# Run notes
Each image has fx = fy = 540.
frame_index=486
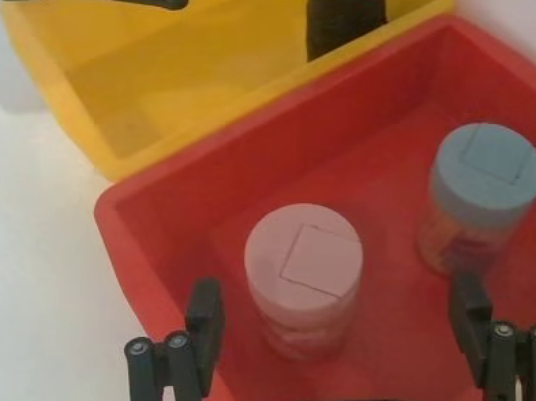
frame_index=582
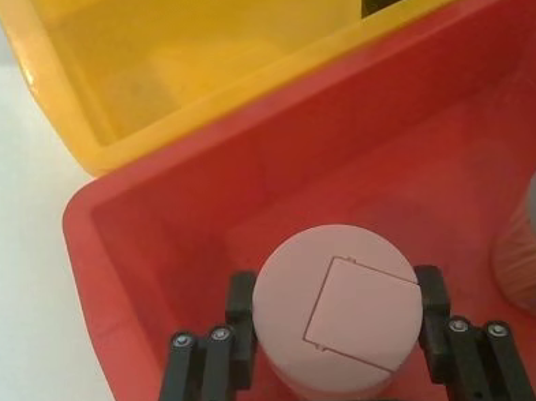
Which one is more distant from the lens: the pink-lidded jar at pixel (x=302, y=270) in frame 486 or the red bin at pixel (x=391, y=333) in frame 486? The red bin.
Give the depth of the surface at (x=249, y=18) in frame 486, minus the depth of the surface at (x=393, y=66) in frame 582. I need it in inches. 8.1 inches.
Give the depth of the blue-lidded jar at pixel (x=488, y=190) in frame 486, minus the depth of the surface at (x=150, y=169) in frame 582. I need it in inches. 1.3 inches.
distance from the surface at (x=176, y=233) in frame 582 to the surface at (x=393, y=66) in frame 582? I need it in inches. 4.5 inches.
